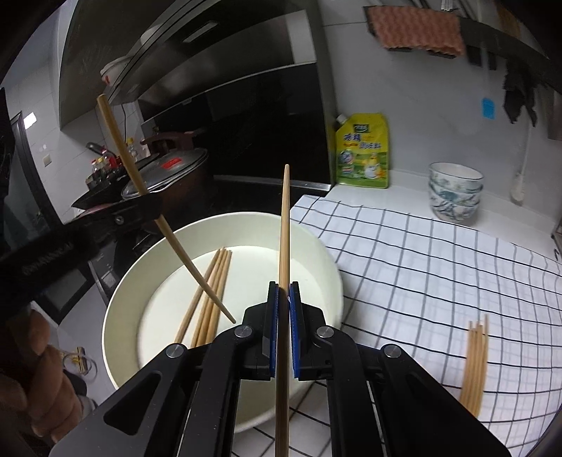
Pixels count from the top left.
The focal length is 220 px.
Question: Give the depth of the spot at (158, 368) relative to the camera.
Answer: 53 mm

Question: Give the depth of the spot at (199, 372) relative to the camera.
Answer: 62 mm

Question: Give the depth of the spot at (350, 126) relative to the camera.
Answer: 431 mm

Question: Give the depth of the spot at (385, 96) relative to the camera.
Answer: 352 mm

Question: Give the depth of the spot at (338, 310) relative to the camera.
Answer: 168 mm

